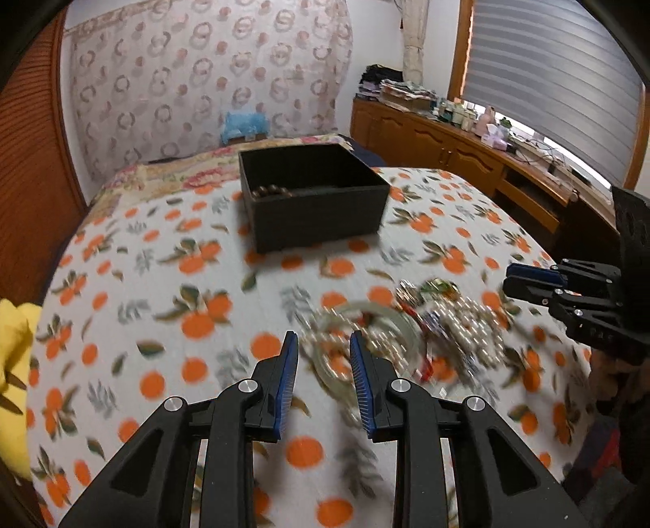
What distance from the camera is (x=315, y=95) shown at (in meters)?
1.689

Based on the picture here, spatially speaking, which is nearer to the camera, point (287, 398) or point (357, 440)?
point (287, 398)

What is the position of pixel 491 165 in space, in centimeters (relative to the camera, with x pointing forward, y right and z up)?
(101.8, 89.1, 59.4)

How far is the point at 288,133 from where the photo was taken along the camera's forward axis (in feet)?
6.084

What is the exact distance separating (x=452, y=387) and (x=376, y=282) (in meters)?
0.107

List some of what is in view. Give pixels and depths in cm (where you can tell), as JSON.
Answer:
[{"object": "dark bead bracelet", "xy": [272, 189]}, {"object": "orange-print blanket", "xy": [162, 284], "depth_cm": 18.6}, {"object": "black box", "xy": [313, 195], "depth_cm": 19.2}, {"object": "pale bangle", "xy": [414, 336]}]

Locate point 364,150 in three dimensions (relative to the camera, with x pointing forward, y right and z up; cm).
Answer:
(129.3, 22.6, 71.8)

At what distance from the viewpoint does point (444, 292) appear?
0.208 metres

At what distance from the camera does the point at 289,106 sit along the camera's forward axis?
169.6 centimetres

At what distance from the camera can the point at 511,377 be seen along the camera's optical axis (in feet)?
0.493

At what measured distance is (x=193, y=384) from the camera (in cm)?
13.5

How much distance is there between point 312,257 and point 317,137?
1.407 m

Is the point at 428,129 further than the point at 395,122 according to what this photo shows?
No

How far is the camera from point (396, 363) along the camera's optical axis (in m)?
0.158

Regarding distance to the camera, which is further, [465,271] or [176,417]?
[465,271]

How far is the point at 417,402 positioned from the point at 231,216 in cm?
25.5

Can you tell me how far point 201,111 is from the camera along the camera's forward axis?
144.1 centimetres

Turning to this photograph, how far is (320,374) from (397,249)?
15.0cm
